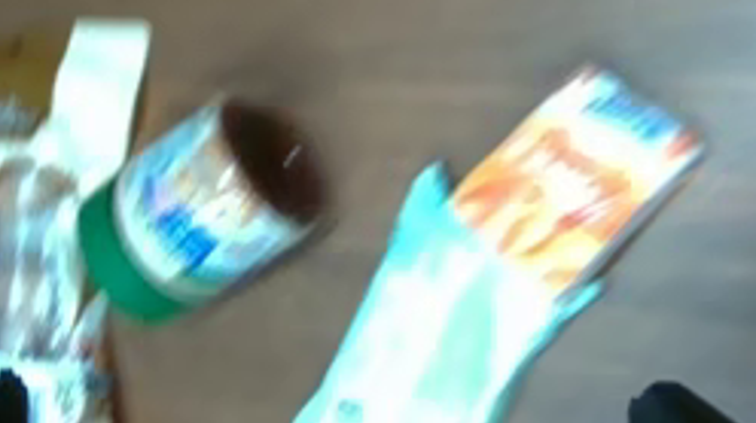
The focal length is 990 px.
Set the gripper width for the green-lidded jar: how wide is it?
Options: 4.2 cm | 6.5 cm
6.5 cm
Measure the width of the orange box from the image.
Options: 10.5 cm | 1.3 cm | 2.6 cm | 5.2 cm
5.2 cm
Measure longest side of the green-lidded jar.
Options: 16.3 cm | 10.7 cm | 24.6 cm | 37.3 cm
10.7 cm
Give me a length estimate for the orange box.
Options: 2.9 cm | 7.6 cm | 4.7 cm
7.6 cm
